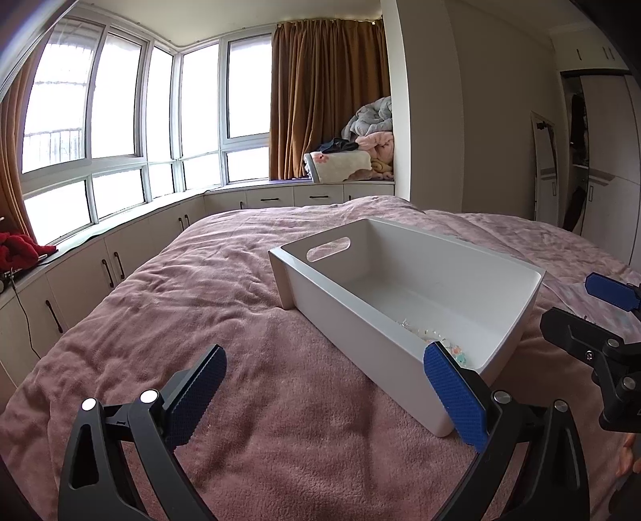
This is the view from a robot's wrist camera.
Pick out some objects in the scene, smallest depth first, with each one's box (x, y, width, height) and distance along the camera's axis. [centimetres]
white plastic storage bin: [269, 219, 275, 217], 41.2 cm
white cabinet: [105, 218, 54, 66], 91.3 cm
white cabinet: [179, 196, 27, 32], 152.1 cm
gray blanket: [342, 96, 51, 43], 166.0 cm
white cabinet: [344, 183, 50, 19], 167.6 cm
white cabinet: [293, 184, 51, 23], 169.0 cm
white cabinet: [204, 190, 43, 26], 169.7 cm
white cabinet: [246, 186, 48, 23], 169.9 cm

